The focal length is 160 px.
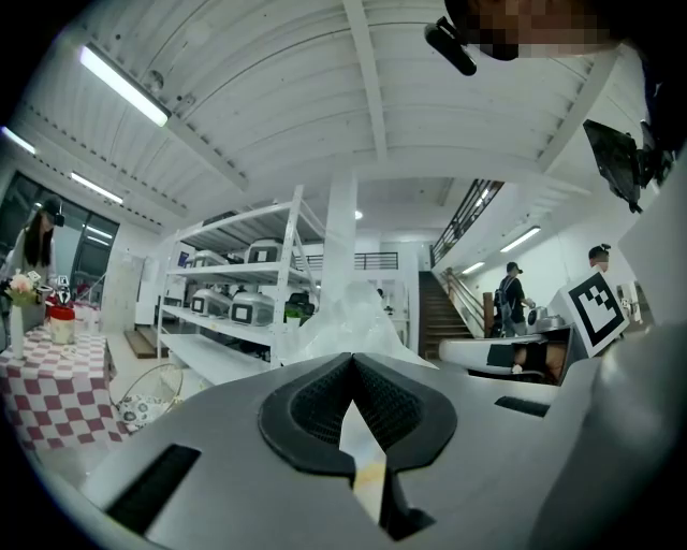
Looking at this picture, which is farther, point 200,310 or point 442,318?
point 442,318

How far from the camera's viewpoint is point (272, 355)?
757 millimetres

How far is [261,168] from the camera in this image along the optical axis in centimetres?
173.6

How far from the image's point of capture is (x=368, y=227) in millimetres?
6611

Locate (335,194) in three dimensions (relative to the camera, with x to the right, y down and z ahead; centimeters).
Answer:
(-11.9, -75.7, 146.7)

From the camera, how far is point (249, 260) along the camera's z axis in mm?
1072

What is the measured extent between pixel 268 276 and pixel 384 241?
6451 millimetres

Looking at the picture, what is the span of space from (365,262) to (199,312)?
6301 mm

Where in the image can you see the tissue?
(347, 319)

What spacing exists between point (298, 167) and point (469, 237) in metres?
3.860

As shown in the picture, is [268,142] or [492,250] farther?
[492,250]

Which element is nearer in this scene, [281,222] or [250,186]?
[281,222]

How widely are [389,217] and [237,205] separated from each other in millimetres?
5532

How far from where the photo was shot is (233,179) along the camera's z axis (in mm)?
1688

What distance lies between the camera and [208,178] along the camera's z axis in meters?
1.744

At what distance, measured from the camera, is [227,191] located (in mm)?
2064

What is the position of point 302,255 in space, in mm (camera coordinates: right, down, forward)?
(-307, -125, 1066)

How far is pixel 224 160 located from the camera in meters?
1.499
